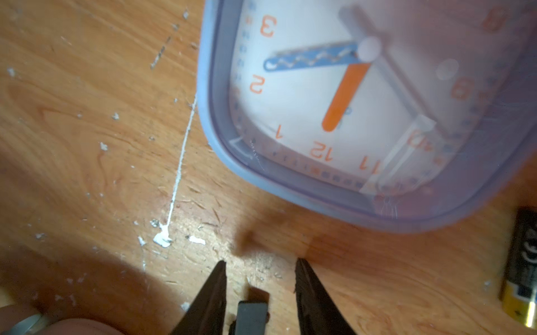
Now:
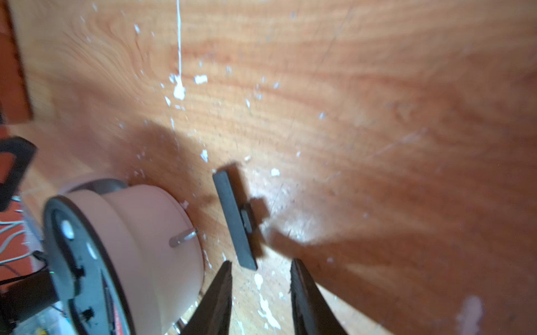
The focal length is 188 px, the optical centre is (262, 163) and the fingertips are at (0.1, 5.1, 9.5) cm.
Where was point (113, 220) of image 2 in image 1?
out of view
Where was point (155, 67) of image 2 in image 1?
[127, 201]
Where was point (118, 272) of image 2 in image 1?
out of view
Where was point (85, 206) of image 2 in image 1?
out of view
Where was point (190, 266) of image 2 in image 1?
out of view
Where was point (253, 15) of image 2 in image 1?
[269, 216]
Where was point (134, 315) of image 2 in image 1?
out of view
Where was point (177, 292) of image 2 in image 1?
out of view
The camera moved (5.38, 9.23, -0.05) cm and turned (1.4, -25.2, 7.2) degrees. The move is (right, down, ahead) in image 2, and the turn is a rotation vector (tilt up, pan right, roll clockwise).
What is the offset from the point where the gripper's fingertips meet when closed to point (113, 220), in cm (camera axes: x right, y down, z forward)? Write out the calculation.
Same point in image 1: out of view, so can't triangulate
Depth by eye ≈ 10.5 cm
Right of the camera ≈ -8.4 cm
Down from the camera ≈ 3.0 cm
Offset = (right, down, depth) − fingertips = (-8.4, 3.0, 10.5) − (0.1, 5.1, 9.5) = (-8.5, -2.1, 1.0) cm
Between the fingers? no
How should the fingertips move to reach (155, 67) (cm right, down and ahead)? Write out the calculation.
Same point in image 1: (127, 201)
Lens distortion: small
With the camera's turn undone = (127, 201) rotated by (-1.4, 25.2, -7.2) degrees = (231, 208)
Parallax in y = 208 − 67 = 141 px
Pixels from centre = 208 − 163 = 45 px
Depth = (focal length × move down − pixels from centre × move ahead) / parallax = (188 × 9.23 − 45 × (-0.05)) / 141 = (1735.24 − (-2.25)) / 141 = 1737.49 / 141 = 12.3 cm
Right of the camera ≈ -7.0 cm
Down from the camera ≈ -5.8 cm
Offset = (right, down, depth) − fingertips = (-7.0, -5.8, 12.3) − (0.1, 5.1, 9.5) = (-7.1, -10.9, 2.8) cm
Between the fingers? no
